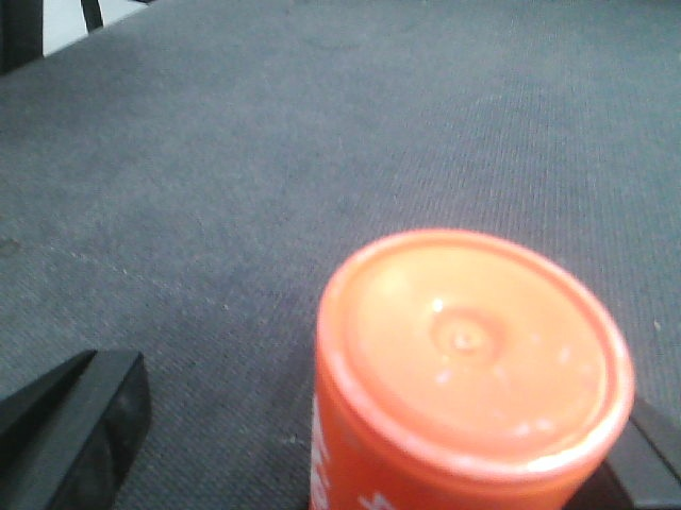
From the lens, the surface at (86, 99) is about 28.0 centimeters away.
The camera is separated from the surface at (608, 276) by 18.9 centimeters.
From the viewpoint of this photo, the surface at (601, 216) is 21.6 centimeters away.
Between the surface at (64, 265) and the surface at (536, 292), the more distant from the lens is the surface at (64, 265).
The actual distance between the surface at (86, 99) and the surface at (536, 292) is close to 26.8 centimeters.
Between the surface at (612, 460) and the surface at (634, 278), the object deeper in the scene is the surface at (634, 278).
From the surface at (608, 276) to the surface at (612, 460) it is 13.3 centimeters.
